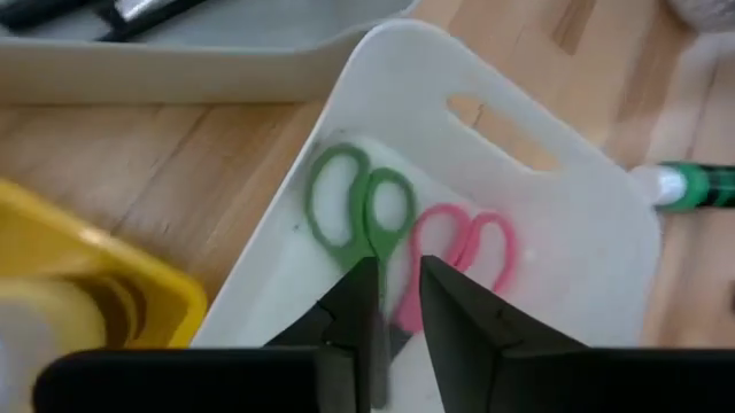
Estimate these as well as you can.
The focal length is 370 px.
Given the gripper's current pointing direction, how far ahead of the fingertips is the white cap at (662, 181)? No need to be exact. About 5 inches along the axis.
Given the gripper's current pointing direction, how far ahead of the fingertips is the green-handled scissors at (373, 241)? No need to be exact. About 3 inches along the axis.
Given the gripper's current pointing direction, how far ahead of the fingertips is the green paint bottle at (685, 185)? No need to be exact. About 5 inches along the axis.
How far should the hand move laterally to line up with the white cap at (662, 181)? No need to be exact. Something like 7 inches right.
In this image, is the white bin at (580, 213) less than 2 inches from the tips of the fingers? No
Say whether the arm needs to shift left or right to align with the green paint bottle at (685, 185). Right, no doubt.
